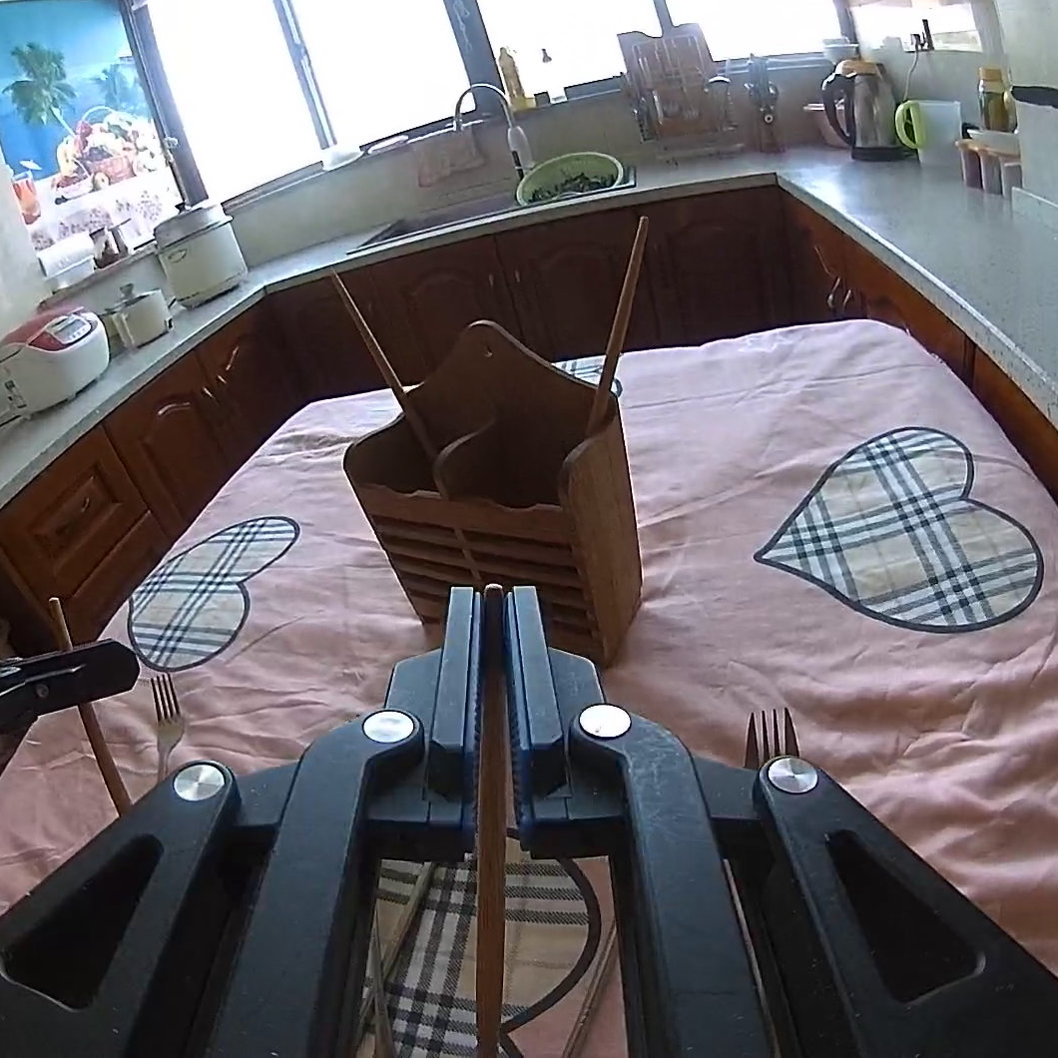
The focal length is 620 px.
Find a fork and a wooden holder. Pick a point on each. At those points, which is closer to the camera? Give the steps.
Fork: pixel (170, 722), depth ~ 37.7 cm
Wooden holder: pixel (558, 515), depth ~ 29.1 cm
Comparison: 29.1 < 37.7
Answer: wooden holder
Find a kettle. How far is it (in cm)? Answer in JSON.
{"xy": [857, 96], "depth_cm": 111.0}
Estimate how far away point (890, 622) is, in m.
0.289
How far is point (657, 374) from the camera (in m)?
0.632
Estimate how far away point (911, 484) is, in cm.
36.3
